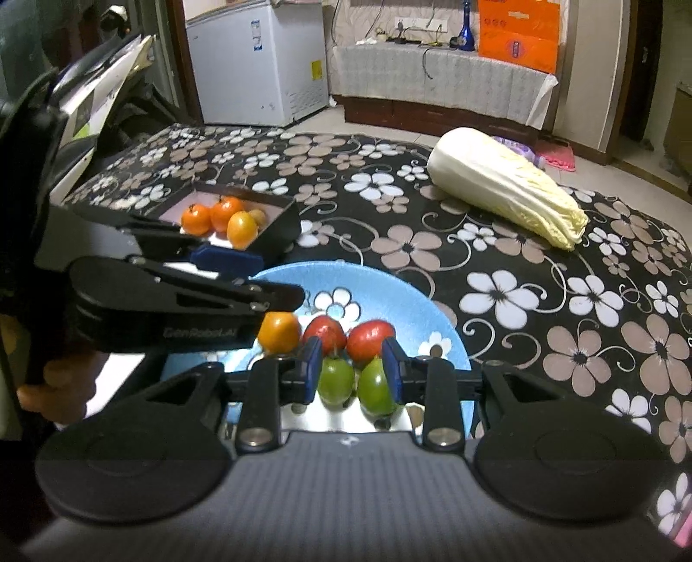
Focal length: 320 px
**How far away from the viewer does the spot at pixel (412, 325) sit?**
Around 9.0 inches.

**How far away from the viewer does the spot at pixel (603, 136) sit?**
Around 56.2 inches.

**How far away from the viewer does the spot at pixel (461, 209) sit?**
Around 14.6 inches.

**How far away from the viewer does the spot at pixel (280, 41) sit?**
Around 59.3 inches.

